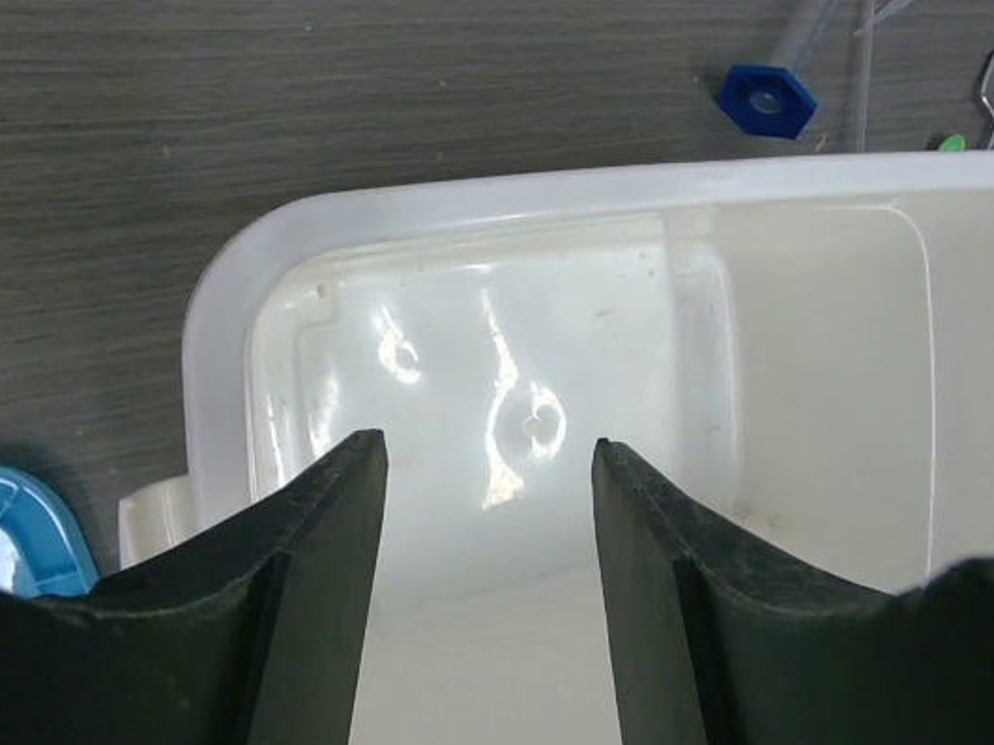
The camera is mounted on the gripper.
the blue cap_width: 6 cm
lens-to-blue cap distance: 41 cm
